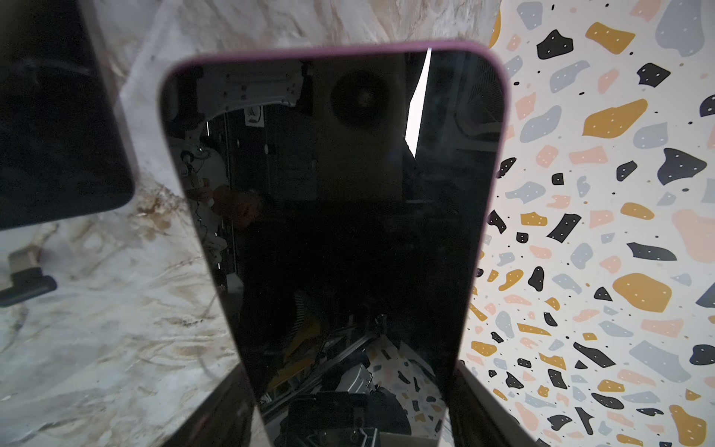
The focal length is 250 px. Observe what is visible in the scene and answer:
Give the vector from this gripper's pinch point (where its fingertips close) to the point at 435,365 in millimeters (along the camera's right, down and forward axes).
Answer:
(25, -12, -18)

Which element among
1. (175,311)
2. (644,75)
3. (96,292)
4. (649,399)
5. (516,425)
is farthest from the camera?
(649,399)

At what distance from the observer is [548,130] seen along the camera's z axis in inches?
15.45

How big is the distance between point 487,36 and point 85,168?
46.5 centimetres

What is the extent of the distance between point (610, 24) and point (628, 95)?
0.086 m

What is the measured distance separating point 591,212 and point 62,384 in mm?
609

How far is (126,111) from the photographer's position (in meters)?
0.119

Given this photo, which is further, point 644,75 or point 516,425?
point 644,75

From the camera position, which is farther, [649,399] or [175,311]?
[649,399]

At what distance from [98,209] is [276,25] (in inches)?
5.26

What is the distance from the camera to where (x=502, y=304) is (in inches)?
21.35

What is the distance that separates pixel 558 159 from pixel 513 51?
171mm

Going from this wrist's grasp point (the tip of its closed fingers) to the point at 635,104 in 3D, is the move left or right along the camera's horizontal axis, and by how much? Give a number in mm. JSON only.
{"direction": "right", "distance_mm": 366}

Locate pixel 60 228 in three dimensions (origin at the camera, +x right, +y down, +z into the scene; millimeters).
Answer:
(-139, -2, 119)

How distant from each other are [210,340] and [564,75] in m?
0.538

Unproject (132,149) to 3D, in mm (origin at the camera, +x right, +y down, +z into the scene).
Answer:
(-111, -39, 126)

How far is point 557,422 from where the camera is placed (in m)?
0.552

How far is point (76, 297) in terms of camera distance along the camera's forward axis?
0.440 feet

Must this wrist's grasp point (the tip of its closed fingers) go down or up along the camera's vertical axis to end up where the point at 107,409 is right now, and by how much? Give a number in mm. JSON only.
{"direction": "down", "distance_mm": 63}

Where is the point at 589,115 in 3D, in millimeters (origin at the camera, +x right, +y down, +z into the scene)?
(336, -157, 357)

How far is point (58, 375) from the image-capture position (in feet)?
0.470

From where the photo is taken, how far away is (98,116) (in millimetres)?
108

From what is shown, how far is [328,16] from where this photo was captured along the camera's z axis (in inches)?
6.73

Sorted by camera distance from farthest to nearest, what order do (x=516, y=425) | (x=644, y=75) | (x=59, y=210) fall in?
(x=644, y=75) > (x=59, y=210) > (x=516, y=425)

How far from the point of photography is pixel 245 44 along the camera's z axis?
0.469 ft

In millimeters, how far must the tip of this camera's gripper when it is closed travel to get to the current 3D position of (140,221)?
140

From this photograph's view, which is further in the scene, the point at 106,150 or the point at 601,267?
the point at 601,267
